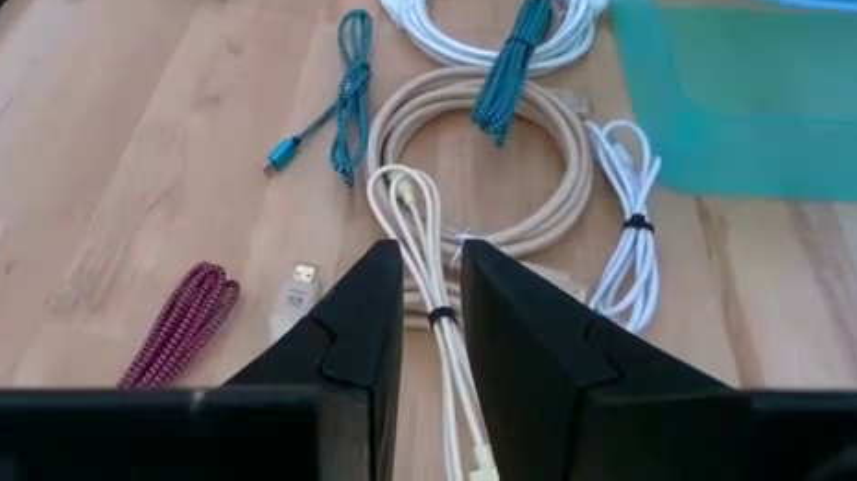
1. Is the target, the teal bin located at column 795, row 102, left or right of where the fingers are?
Right.
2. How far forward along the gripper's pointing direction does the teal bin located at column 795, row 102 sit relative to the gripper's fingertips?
About 0.255 meters.
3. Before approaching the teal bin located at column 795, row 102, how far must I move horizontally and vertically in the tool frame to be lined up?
Right 0.248 meters; down 0.037 meters.
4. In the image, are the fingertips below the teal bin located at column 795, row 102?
Yes.
